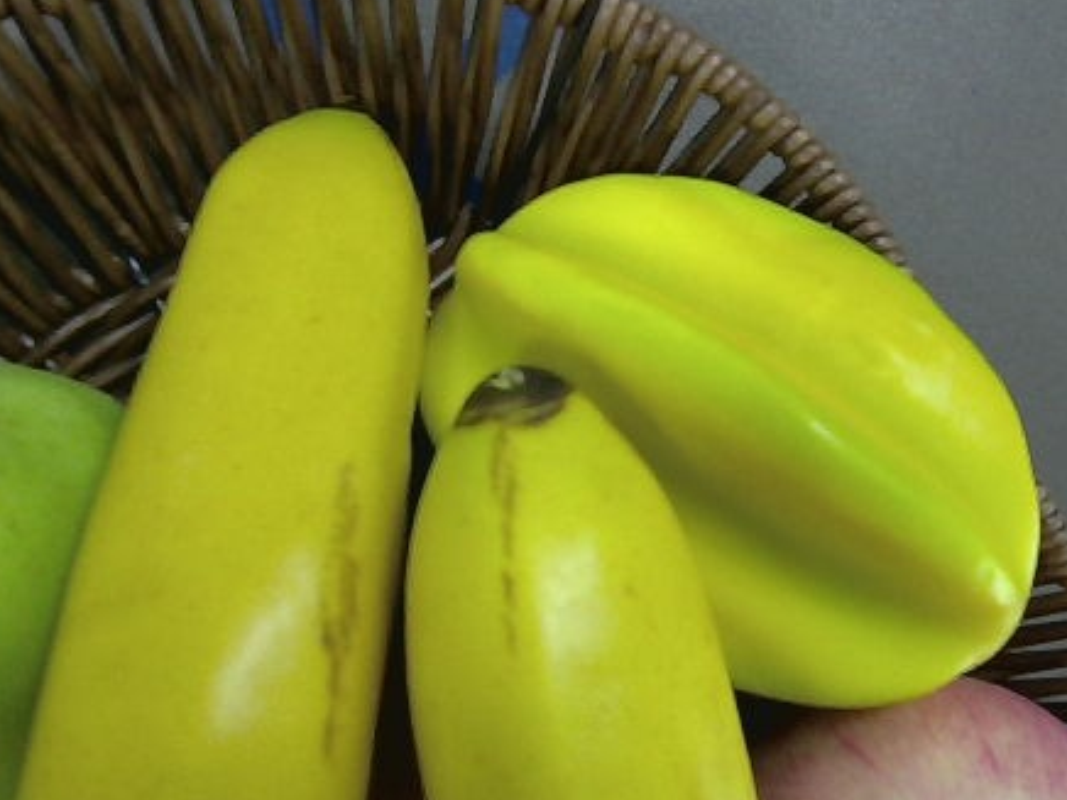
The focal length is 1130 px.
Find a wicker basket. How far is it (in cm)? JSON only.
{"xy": [67, 89], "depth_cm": 18.5}
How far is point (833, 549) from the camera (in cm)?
16.1
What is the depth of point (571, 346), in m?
0.159
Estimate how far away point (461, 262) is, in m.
0.171
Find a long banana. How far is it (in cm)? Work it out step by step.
Pixel: (199, 754)
Edge pixels: (76, 559), (393, 607)
Size in the image = √((393 - 76)² + (607 - 559)²) = 321 px
Real size ≈ 3.9 cm
Distance = focal length × real size / size in the image = 1130 × 3.9 / 321 = 13.7 cm
